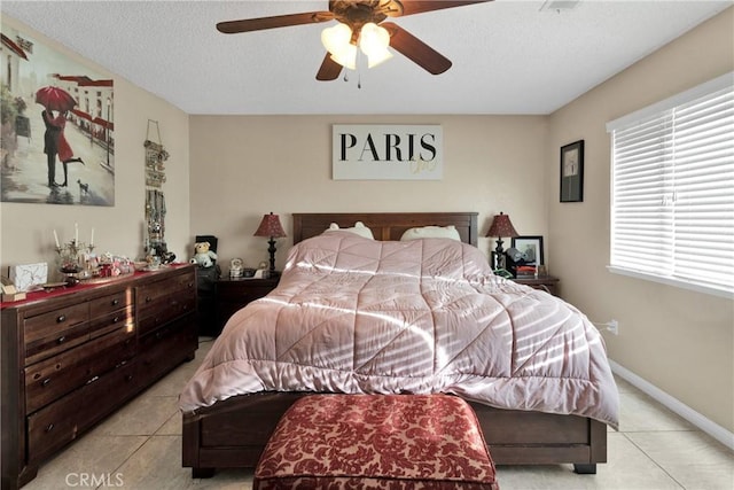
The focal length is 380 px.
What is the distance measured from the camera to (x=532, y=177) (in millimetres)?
4207

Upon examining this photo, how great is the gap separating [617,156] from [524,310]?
198 centimetres

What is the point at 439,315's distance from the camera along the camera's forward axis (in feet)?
6.21

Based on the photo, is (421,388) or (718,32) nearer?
(421,388)

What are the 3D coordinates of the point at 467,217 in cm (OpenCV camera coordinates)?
(109, -30, 412)

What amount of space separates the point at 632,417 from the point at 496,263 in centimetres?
196

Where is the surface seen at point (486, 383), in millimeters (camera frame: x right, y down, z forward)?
(560, 648, 1774)

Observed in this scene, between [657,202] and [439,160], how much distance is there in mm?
2044

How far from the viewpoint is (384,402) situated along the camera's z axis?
1.57 metres

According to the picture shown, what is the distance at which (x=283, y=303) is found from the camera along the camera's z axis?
2.09 metres

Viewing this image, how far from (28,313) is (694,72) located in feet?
12.7

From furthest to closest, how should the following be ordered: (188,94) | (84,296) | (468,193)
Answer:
(468,193), (188,94), (84,296)

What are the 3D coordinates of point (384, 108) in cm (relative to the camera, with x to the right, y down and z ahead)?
(18, -141, 392)

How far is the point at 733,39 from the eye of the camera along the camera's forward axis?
207cm

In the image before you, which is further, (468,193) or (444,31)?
(468,193)

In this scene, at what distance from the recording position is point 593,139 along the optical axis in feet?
11.1

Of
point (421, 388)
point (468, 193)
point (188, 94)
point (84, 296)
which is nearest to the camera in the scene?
point (421, 388)

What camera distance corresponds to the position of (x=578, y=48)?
2592mm

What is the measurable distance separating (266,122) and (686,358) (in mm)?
4135

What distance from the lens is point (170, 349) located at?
303 cm

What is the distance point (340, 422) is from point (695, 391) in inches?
90.4

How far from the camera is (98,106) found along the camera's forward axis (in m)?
2.80

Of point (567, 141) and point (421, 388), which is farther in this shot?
point (567, 141)
